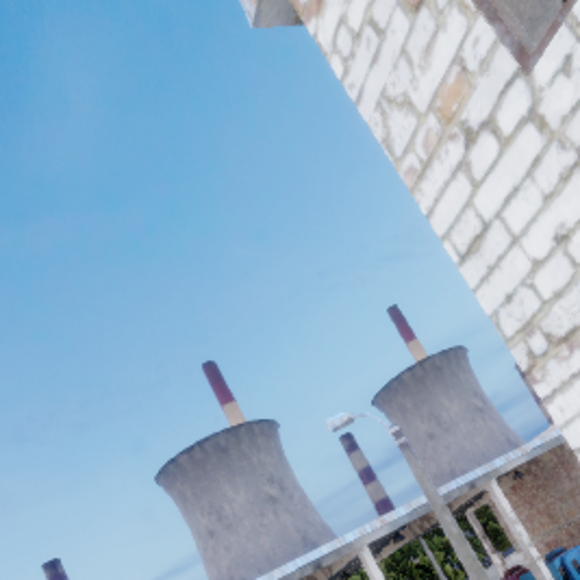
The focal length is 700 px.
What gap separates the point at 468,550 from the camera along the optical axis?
1303 cm

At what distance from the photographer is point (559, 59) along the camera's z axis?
4340 mm

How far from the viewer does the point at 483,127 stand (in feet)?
16.5

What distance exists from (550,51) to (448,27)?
0.95 metres

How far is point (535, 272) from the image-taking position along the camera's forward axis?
4.84 metres

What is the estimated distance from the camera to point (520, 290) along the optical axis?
5.00 metres

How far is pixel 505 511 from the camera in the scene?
24.2m

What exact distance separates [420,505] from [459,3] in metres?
20.4

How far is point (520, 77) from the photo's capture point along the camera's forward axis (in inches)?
183

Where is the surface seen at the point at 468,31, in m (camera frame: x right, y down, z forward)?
(1.25, -1.70, 4.97)

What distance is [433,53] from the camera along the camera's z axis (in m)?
5.32

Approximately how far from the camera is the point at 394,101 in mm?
5846

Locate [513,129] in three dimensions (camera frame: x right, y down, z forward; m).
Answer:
(1.54, -1.05, 4.77)

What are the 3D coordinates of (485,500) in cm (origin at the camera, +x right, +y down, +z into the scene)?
(1100, 1184, 3640)
